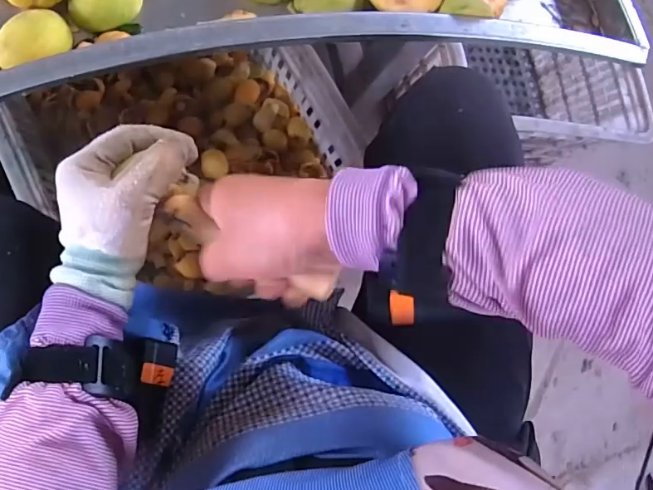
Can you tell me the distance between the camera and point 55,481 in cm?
22.9

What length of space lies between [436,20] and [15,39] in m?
0.330

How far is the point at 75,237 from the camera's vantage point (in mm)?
278

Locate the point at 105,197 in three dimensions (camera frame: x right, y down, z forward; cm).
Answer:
(-12.2, -3.0, 26.8)

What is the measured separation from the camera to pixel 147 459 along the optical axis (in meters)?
0.316

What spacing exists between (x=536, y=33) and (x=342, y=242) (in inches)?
12.96

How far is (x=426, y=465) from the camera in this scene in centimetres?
20.8

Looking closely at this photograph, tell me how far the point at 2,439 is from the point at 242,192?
0.661 feet

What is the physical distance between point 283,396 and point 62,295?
0.157 m

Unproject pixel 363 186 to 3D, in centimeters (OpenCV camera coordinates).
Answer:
(1.8, -2.8, 24.3)

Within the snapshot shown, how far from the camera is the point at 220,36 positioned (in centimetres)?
34.8

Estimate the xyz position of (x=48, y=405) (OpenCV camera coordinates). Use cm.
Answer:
(-15.4, 8.7, 24.4)

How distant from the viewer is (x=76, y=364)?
260 millimetres

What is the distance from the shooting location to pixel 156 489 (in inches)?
12.41

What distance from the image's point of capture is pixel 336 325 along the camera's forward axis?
1.315ft

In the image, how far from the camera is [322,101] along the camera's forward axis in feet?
1.827
